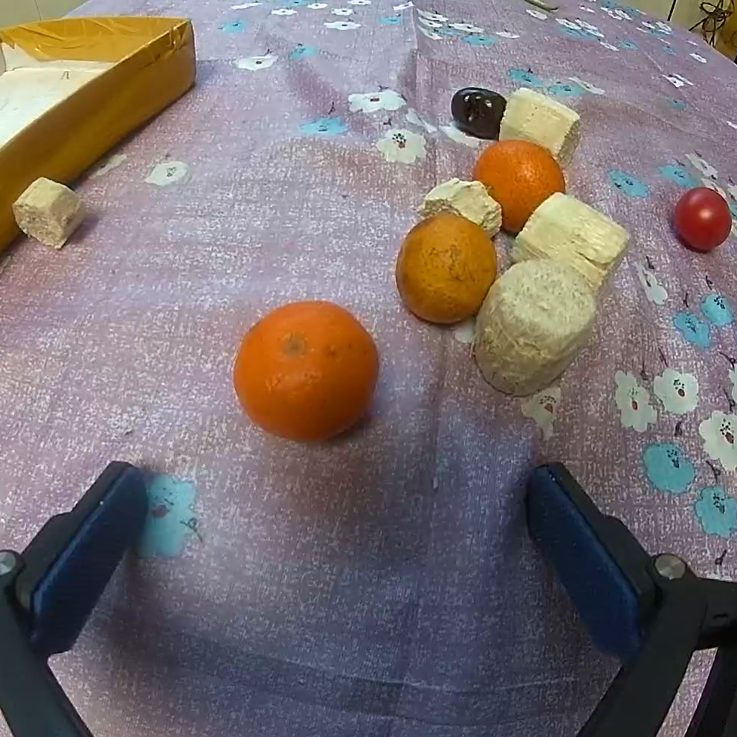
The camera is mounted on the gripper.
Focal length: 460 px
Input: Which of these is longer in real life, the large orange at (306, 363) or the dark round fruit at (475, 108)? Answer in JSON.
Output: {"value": "large orange"}
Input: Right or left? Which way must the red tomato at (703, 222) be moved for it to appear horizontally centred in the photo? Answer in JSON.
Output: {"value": "left"}
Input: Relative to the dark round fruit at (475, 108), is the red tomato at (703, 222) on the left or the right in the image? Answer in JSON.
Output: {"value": "right"}
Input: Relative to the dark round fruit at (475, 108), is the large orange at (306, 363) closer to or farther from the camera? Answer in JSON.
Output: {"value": "closer"}
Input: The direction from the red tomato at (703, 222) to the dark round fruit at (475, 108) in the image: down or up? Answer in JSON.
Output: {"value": "up"}
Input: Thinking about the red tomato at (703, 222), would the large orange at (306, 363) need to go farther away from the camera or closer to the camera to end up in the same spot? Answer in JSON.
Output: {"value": "farther"}
